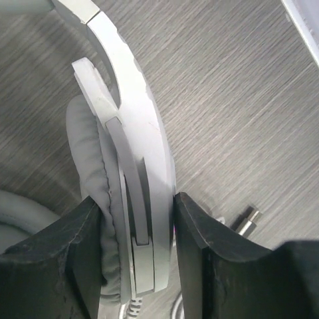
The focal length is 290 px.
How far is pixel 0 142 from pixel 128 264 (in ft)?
0.475

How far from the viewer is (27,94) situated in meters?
0.205

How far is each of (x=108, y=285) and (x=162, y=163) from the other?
60mm

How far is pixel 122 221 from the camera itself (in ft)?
0.399

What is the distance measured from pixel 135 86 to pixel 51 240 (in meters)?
0.077

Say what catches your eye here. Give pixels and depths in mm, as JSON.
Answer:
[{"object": "plug", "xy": [246, 217], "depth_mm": 281}]

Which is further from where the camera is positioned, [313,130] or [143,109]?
[313,130]

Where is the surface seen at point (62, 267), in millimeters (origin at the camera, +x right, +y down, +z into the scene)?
(-24, 26, 68)

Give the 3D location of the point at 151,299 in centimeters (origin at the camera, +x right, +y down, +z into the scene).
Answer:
(-0.8, 13.6, 27.7)

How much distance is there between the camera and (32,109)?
8.22 inches

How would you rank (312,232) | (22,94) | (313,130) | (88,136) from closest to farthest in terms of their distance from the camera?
(88,136)
(22,94)
(313,130)
(312,232)

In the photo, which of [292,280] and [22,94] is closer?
[292,280]

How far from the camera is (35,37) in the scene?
0.650 feet

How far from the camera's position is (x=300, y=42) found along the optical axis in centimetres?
25.1

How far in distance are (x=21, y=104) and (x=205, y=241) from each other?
18.0 centimetres

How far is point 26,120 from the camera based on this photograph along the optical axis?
0.687 ft

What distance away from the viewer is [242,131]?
0.844 ft

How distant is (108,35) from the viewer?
126 millimetres
